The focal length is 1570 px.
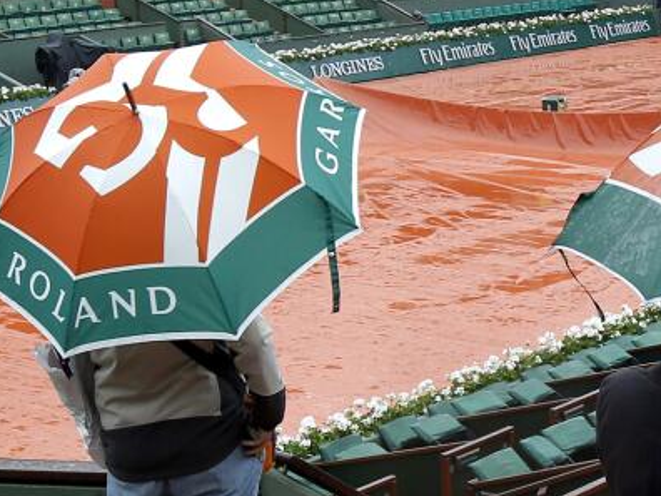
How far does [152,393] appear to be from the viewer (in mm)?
4300

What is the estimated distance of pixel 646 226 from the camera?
3.43 meters

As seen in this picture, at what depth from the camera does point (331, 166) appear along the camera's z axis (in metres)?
4.38

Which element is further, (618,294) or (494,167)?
(494,167)

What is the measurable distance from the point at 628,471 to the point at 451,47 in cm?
2529

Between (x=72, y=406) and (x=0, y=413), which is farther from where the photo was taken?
(x=0, y=413)

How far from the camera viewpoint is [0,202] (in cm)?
453

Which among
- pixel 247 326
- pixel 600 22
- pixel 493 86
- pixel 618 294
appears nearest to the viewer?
pixel 247 326

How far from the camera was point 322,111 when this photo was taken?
14.8ft

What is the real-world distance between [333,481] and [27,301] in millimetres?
1269

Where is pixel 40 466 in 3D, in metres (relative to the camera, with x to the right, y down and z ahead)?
(-1.00, 0.76, 5.52)

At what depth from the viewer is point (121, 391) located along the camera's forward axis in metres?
4.32

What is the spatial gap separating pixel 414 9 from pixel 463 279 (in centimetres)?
1830

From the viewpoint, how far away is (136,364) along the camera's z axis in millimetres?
4295

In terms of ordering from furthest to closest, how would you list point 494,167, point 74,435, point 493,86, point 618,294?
point 493,86 → point 494,167 → point 618,294 → point 74,435

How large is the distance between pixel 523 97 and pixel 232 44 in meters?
19.2

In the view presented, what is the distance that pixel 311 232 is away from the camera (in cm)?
422

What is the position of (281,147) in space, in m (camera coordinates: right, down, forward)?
(-0.13, -0.27, 4.33)

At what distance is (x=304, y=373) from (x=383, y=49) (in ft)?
53.9

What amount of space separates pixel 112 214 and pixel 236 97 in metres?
0.52

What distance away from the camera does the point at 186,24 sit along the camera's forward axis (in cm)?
2743

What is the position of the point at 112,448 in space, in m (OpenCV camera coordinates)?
(-0.59, 0.54, 4.32)

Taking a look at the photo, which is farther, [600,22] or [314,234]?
[600,22]
